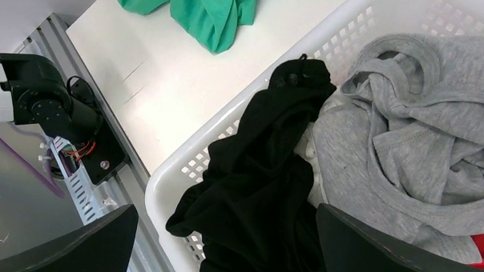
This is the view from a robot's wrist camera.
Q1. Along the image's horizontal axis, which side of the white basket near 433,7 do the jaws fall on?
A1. left

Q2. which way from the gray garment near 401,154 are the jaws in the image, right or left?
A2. left

